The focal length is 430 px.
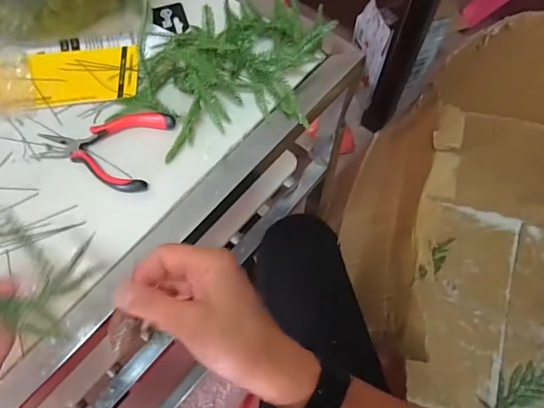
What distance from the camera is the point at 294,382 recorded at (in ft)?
0.88

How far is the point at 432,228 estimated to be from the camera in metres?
0.71

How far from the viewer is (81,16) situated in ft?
1.54

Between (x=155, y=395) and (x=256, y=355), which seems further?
(x=155, y=395)

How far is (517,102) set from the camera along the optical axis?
3.483ft

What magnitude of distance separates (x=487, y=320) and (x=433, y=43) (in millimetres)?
725

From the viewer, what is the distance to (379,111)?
46.77 inches

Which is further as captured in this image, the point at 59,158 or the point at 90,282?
the point at 59,158

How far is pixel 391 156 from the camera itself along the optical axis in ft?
2.87

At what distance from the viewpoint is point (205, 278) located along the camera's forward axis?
0.28m

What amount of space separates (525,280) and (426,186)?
23.76 inches

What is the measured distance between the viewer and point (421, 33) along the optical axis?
94.6cm

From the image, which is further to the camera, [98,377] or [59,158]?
[98,377]

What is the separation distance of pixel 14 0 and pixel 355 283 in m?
0.65

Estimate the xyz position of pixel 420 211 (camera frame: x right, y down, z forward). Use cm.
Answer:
(24.3, 1.2, 72.3)

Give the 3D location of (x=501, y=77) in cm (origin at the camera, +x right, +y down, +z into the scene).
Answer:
(53.3, -29.6, 103.8)

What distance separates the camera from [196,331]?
261mm

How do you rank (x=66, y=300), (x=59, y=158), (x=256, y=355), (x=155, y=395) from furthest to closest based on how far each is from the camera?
(x=155, y=395) → (x=59, y=158) → (x=66, y=300) → (x=256, y=355)

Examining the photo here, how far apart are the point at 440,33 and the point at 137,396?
3.973ft

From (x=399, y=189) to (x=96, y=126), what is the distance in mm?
552

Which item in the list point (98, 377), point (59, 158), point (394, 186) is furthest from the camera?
point (394, 186)

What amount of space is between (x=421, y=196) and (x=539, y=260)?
25.29 inches

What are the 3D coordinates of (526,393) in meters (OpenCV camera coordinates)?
(0.575, 0.428, 1.010)
